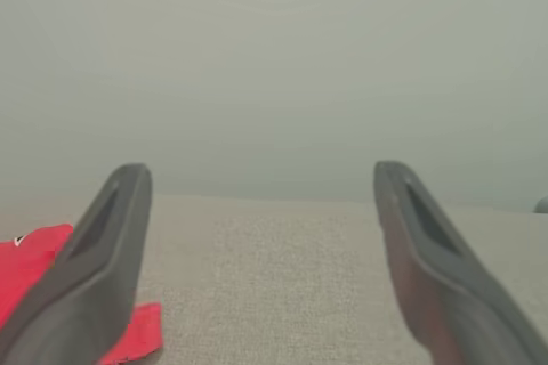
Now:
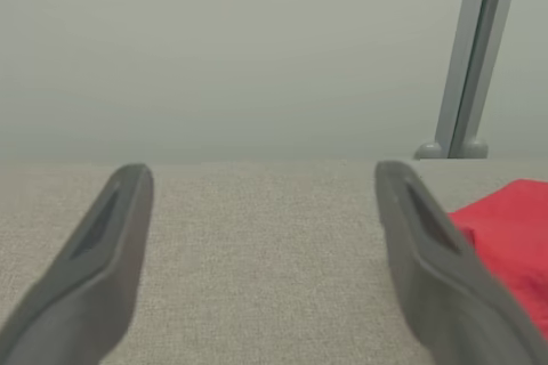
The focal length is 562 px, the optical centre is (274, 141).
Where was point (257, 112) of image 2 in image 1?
[372, 155]
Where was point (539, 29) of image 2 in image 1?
out of view
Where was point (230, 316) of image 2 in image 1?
[371, 364]
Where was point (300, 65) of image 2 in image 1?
[419, 111]
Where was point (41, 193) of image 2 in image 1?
[178, 223]
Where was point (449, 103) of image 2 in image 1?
out of view
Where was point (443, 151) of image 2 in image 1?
out of view
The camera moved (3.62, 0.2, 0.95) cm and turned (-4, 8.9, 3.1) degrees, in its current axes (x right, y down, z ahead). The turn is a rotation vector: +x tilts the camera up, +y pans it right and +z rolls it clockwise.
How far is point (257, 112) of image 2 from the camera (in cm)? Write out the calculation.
In image 1: (372, 155)
Lens distortion: small
Corrected for the turn = (372, 155) rotated by (4, -8.9, -3.1) degrees = (283, 113)
Parallax in x = 283 - 257 = 26 px
Pixels from centre = 283 - 274 = 9 px
Depth = (focal length * move right - pixels from centre * move ahead) / parallax = (562 * 3.62 - 9 * 0.95) / 26 = (2034.44 - 8.55) / 26 = 2025.89 / 26 = 77.9 cm
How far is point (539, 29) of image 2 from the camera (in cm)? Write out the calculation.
In image 1: out of view, so can't triangulate
Depth by eye ~ 77.8 cm
